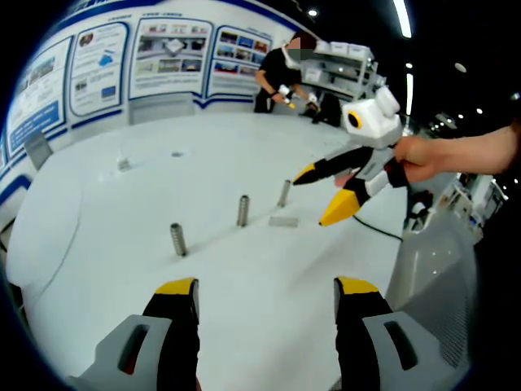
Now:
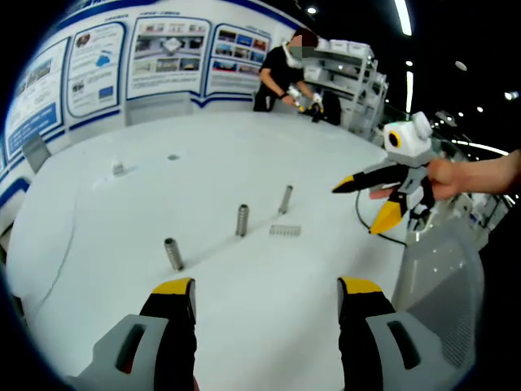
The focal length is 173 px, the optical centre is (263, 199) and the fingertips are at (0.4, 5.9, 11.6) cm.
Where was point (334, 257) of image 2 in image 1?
[331, 249]
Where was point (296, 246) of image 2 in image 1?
[294, 238]
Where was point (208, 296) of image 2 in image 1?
[212, 286]
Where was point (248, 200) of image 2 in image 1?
[249, 192]
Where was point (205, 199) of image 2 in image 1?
[208, 192]
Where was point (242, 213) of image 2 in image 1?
[243, 204]
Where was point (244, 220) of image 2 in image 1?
[245, 211]
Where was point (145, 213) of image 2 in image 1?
[150, 203]
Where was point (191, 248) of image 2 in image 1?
[195, 235]
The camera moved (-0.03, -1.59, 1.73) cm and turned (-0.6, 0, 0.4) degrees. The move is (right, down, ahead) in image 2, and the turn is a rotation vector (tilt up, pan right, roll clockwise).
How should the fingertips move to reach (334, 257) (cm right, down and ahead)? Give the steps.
In image 1: (331, 249)
Lens distortion: too large to triangulate
Estimated depth ≈ 26.3 cm
Right of the camera ≈ 11.9 cm
Down from the camera ≈ 9.7 cm
Offset = (right, down, depth) - fingertips = (11.9, 9.7, 26.3) - (0.4, 5.9, 11.6) = (11.5, 3.8, 14.7) cm
Would the fingertips close on that exact spot? no
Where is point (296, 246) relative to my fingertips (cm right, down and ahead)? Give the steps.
In image 1: (294, 238)
Lens distortion: too large to triangulate
Estimated depth ≈ 27.1 cm
Right of the camera ≈ 5.4 cm
Down from the camera ≈ 7.7 cm
Offset = (right, down, depth) - fingertips = (5.4, 7.7, 27.1) - (0.4, 5.9, 11.6) = (5.0, 1.8, 15.5) cm
Would the fingertips close on that exact spot? no
